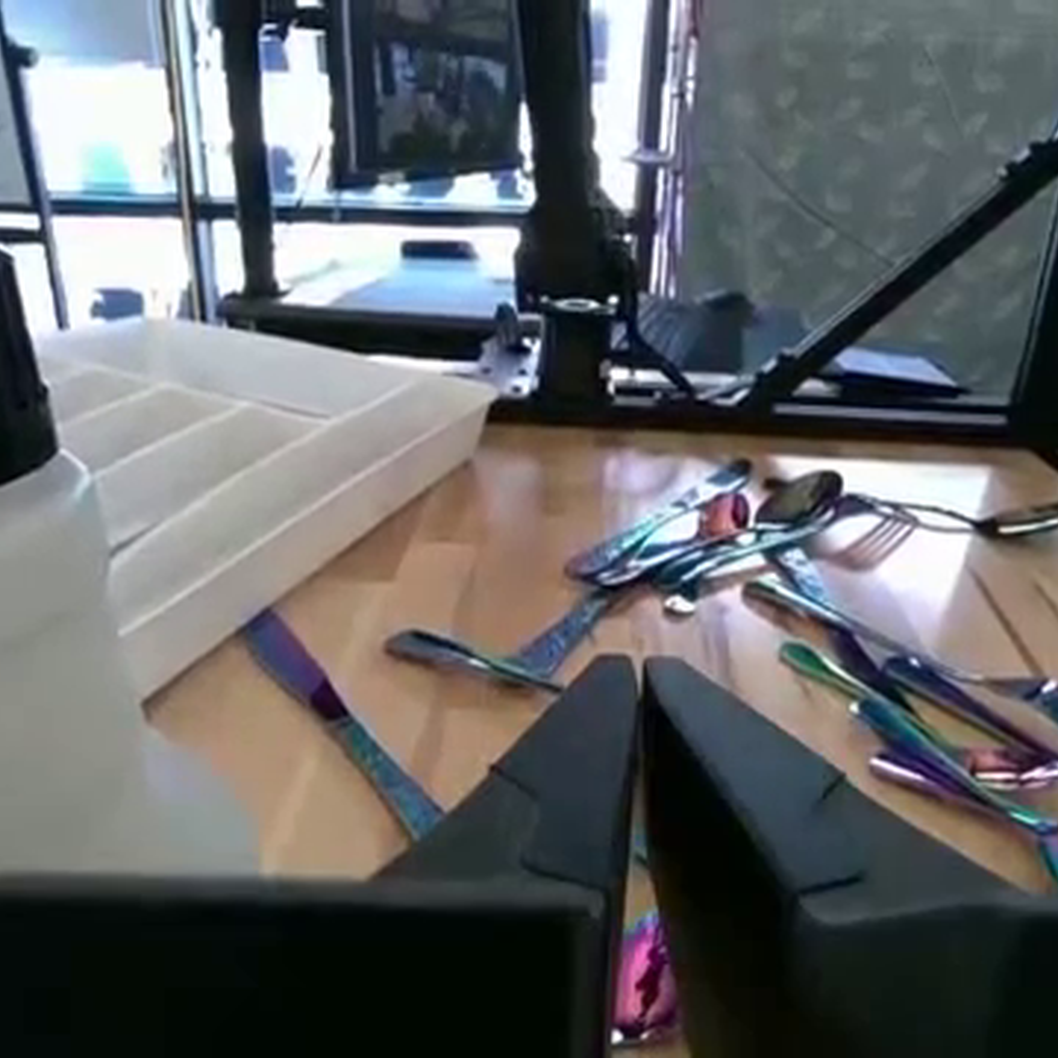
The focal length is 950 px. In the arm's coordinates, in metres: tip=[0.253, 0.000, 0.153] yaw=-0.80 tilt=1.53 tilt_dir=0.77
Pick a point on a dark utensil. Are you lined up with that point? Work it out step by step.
Dark utensil: at (283, 656)
Spot straight below the gripper: below the picture
Error right in the picture ≈ -0.131 m
Error up in the picture ≈ 0.286 m
Picture right, in the arm's axes = (cos(yaw), sin(yaw)) = (cos(-0.80), sin(-0.80)) = (0.697, -0.717)
Picture up, in the arm's axes = (-sin(yaw), cos(yaw)) = (0.717, 0.697)
Move = error right · picture right + error up · picture up = -0.131 · (0.697, -0.717) + 0.286 · (0.717, 0.697) = (0.114, 0.293) m
Target = tip + move = (0.253, 0.000) + (0.114, 0.293) = (0.367, 0.293) m
Distance to move = √(0.114² + 0.293²) = 0.314 m
Lined up (within 0.02 m)? 0.314 ≥ 0.02, so no
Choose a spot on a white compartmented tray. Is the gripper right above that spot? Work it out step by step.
White compartmented tray: at (342, 442)
Spot straight below the gripper: below the picture
Error right in the picture ≈ -0.123 m
Error up in the picture ≈ 0.401 m
Picture right, in the arm's axes = (cos(yaw), sin(yaw)) = (cos(-0.80), sin(-0.80)) = (0.697, -0.717)
Picture up, in the arm's axes = (-sin(yaw), cos(yaw)) = (0.717, 0.697)
Move = error right · picture right + error up · picture up = -0.123 · (0.697, -0.717) + 0.401 · (0.717, 0.697) = (0.202, 0.368) m
Target = tip + move = (0.253, 0.000) + (0.202, 0.368) = (0.455, 0.368) m
Distance to move = √(0.202² + 0.368²) = 0.420 m
Lined up (within 0.02 m)? 0.420 ≥ 0.02, so no
